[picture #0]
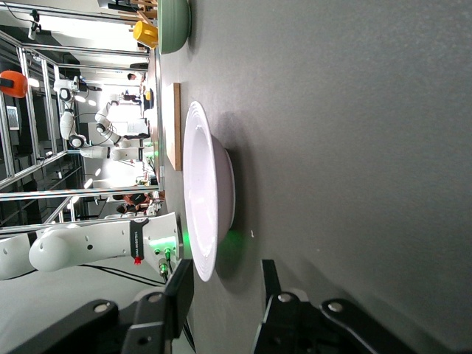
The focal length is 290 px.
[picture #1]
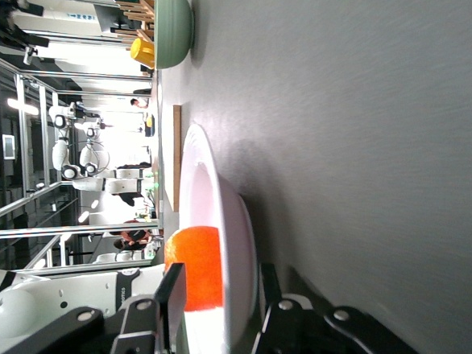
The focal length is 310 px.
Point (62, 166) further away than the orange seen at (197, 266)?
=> yes
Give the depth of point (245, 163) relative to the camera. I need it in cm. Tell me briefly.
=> Around 23.6 cm.
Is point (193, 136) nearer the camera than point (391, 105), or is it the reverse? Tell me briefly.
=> Point (391, 105) is closer to the camera.
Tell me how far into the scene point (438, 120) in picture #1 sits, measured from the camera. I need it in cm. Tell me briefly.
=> The depth is 8.1 cm.
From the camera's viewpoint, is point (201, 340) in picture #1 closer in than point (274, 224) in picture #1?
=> no
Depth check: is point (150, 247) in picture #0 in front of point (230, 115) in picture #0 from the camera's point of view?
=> no
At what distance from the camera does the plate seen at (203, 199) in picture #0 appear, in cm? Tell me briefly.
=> The camera is 41.1 cm from the plate seen at (203, 199) in picture #0.
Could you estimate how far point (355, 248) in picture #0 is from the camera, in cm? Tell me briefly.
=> The depth is 13.8 cm.
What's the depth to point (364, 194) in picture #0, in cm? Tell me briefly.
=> 13.1 cm from the camera.
